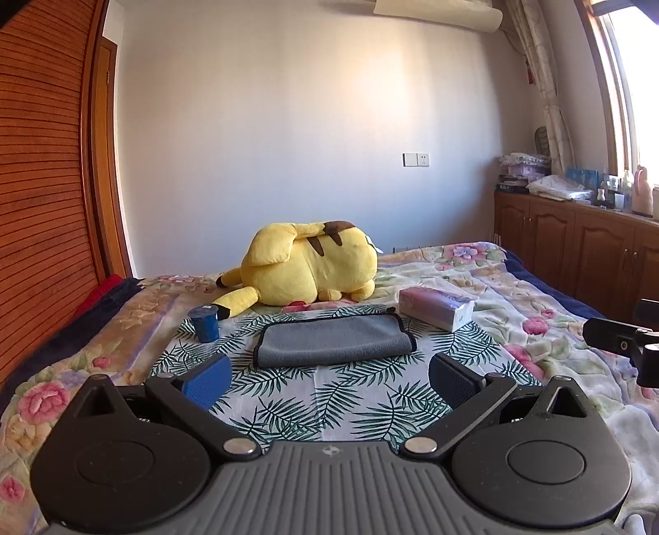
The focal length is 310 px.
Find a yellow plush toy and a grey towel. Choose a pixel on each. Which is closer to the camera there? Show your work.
Yellow plush toy: pixel (291, 262), depth ≈ 80.1 cm
Grey towel: pixel (319, 340), depth ≈ 58.3 cm
Compare the depths: 58.3 < 80.1
Answer: grey towel
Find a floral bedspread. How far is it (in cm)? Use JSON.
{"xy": [534, 333], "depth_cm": 58.1}
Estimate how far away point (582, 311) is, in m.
0.63
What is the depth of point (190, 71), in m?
1.40
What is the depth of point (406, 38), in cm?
143.8
